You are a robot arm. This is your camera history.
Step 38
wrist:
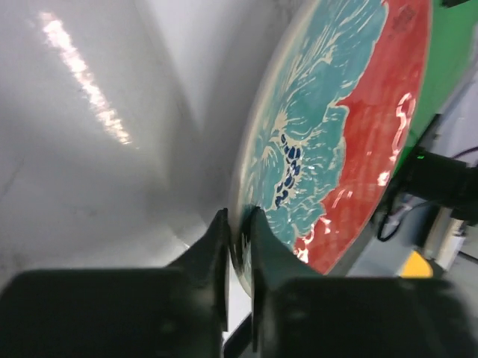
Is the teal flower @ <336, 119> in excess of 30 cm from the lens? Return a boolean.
false
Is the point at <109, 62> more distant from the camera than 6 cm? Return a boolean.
true
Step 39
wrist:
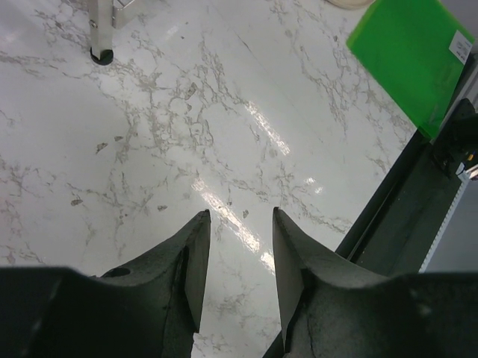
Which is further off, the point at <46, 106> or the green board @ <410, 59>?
The green board @ <410, 59> is further.
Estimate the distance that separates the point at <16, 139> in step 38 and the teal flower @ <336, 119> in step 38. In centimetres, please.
Best guess: 16.6 cm.
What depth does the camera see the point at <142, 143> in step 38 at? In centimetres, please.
It's 11.0 cm away.
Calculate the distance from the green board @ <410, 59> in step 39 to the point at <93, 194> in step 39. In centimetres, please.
The distance is about 60.1 cm.
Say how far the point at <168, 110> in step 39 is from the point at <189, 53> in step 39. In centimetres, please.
It comes to 8.4 cm.
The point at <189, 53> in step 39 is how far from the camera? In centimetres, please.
The point at <189, 53> in step 39 sits about 37.1 cm away.
